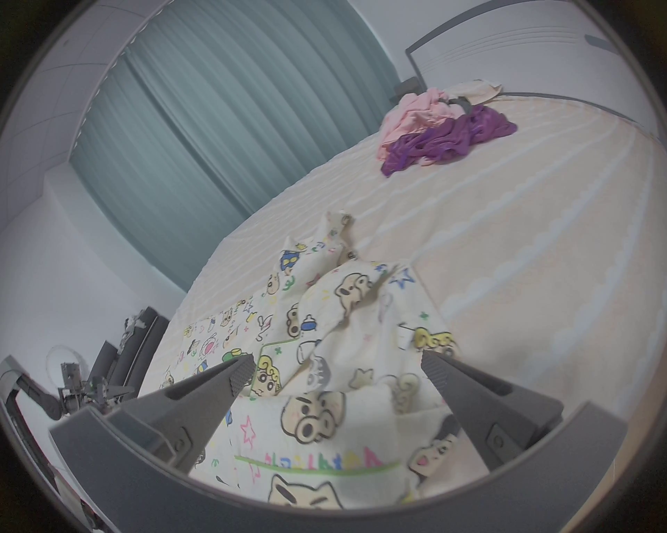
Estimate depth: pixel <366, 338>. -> 0.151 m
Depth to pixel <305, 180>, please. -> 0.982 m
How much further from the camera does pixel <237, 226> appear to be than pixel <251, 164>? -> 0.298 m
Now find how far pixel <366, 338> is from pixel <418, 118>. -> 0.589 m
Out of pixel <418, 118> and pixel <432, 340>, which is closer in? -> pixel <432, 340>
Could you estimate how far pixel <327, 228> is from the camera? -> 0.235 m
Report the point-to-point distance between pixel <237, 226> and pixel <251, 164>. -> 0.605 m
